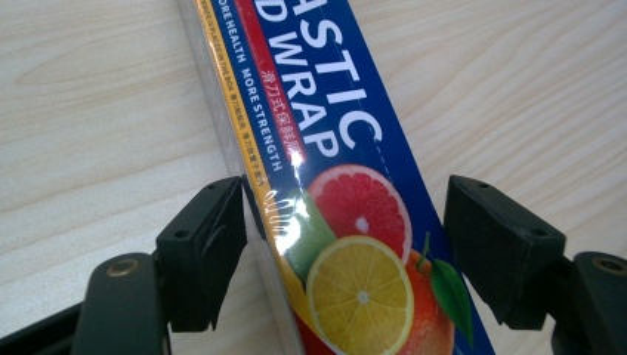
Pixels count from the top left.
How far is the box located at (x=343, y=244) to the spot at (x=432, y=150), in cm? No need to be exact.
11 cm.
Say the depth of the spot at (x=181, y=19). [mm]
147 mm.
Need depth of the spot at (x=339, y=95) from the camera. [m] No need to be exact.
0.08 m.
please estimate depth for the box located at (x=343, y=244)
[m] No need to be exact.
0.07 m.
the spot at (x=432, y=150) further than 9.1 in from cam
No.
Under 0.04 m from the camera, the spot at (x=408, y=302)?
No.
